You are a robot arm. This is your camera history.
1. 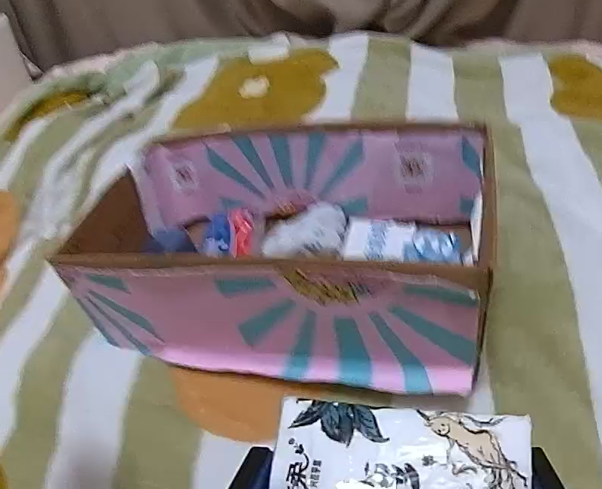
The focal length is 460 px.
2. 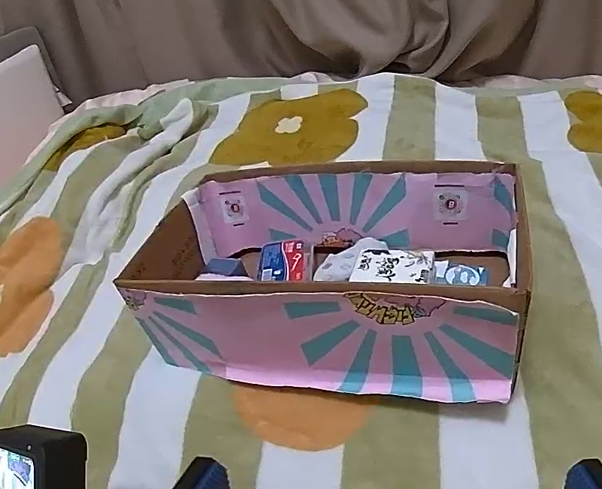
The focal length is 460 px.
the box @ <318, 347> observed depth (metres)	0.312
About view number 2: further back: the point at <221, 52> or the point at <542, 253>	point at <221, 52>
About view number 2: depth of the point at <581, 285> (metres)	0.349
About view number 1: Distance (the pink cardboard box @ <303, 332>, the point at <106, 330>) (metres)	0.186
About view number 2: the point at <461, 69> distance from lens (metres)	0.849
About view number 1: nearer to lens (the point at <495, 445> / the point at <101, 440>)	point at <495, 445>
